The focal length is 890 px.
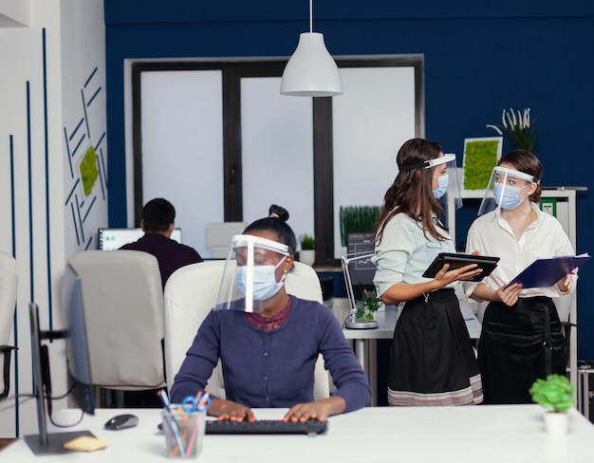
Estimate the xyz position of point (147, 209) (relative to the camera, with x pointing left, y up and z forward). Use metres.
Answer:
(0.73, 0.11, 4.37)

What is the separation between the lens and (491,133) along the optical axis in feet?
18.1

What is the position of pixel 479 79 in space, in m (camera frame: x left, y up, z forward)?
(-1.14, 0.95, 5.54)

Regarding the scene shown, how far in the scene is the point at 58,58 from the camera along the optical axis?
4824mm

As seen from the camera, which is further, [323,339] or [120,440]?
[323,339]

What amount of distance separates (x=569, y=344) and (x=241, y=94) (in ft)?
8.46

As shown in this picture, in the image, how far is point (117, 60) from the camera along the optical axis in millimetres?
5695

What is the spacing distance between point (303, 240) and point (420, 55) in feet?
4.54

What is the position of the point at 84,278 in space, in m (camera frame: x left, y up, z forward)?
(0.91, -0.20, 3.83)

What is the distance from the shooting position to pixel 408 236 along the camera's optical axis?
2998mm

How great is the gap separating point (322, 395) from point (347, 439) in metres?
0.68

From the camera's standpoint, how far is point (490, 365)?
10.7 feet

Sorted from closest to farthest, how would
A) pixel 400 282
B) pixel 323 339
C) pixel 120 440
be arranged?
1. pixel 120 440
2. pixel 323 339
3. pixel 400 282

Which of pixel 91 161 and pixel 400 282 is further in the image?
pixel 91 161

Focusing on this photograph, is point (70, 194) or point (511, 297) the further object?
point (70, 194)

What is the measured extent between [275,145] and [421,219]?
9.52ft

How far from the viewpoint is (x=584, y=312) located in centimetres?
551

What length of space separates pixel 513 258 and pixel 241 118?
115 inches

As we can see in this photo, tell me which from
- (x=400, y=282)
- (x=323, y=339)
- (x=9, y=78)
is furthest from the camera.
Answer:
(x=9, y=78)

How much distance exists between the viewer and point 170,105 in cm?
586

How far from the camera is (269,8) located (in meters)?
5.59

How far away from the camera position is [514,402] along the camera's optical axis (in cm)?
325

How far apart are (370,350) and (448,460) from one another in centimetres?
299
